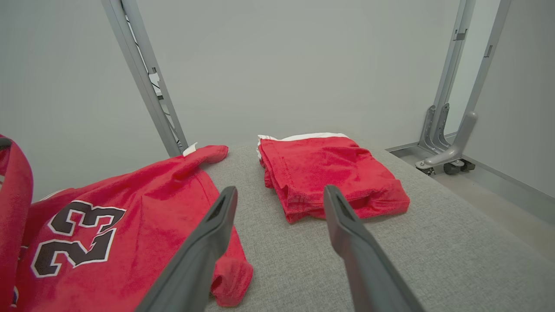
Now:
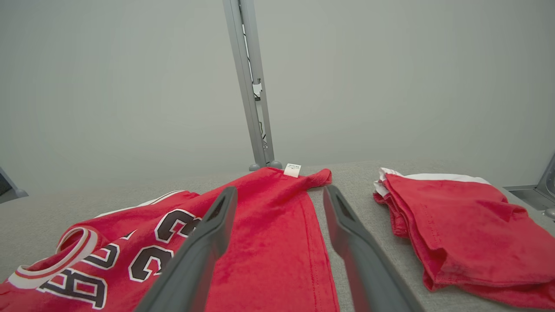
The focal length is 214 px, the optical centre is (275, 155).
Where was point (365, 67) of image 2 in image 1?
[261, 52]
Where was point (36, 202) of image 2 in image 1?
out of view
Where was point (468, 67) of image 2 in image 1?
[347, 47]
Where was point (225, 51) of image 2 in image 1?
[110, 41]
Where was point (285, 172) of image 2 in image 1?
[184, 154]
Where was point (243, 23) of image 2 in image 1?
[125, 10]
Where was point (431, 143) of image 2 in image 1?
[329, 117]
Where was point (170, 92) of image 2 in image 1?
[50, 92]
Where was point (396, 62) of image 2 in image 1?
[287, 46]
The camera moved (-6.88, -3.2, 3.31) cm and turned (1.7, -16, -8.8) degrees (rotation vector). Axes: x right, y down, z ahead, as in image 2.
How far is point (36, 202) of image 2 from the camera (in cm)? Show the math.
Match in image 1: out of view, so can't triangulate
Depth ≈ 41.9 cm
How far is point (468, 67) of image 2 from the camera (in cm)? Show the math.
Match in image 1: (347, 47)
Lens distortion: too large to triangulate
Depth ≈ 54.9 cm
